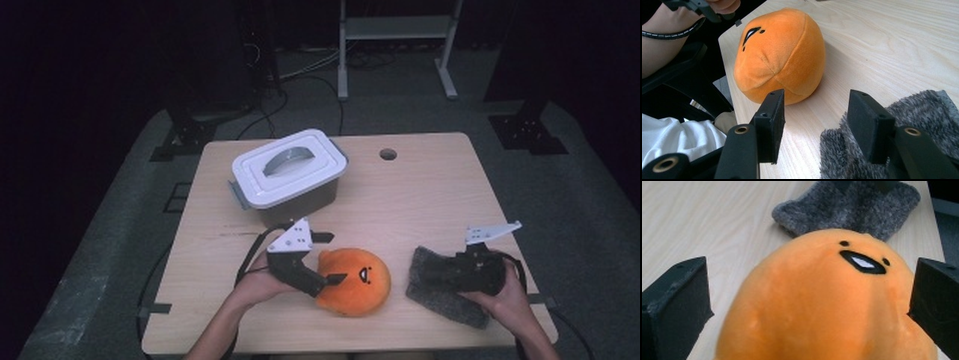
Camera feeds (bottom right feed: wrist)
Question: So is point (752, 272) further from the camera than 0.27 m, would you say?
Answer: no

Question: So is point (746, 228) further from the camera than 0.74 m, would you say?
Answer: no

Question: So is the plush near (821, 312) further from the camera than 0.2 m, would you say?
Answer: no

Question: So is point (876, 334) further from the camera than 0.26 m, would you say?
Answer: no

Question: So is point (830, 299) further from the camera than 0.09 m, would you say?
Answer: yes

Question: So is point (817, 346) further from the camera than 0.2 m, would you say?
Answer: no

